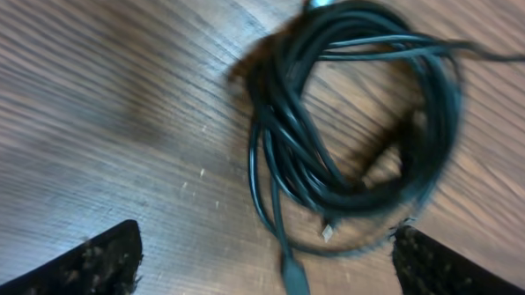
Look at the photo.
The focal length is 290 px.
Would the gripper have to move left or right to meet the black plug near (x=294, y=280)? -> Right.
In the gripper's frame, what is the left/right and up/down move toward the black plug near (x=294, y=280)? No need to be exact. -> Right: 1 cm; down: 8 cm.
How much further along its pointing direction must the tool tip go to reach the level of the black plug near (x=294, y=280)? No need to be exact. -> 5 cm.
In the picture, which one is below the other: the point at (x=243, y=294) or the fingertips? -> The point at (x=243, y=294).
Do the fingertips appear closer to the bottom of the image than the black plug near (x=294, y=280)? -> No.
